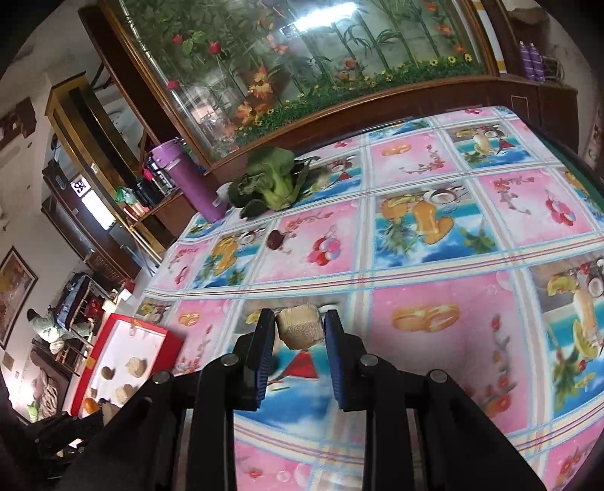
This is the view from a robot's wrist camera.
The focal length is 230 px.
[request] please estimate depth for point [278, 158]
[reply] 0.347 m
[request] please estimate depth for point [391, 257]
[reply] 0.207 m
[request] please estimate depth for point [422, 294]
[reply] 0.166 m
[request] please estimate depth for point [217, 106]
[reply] 1.106 m
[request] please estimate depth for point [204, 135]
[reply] 1.260 m
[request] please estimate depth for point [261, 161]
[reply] 0.344 m
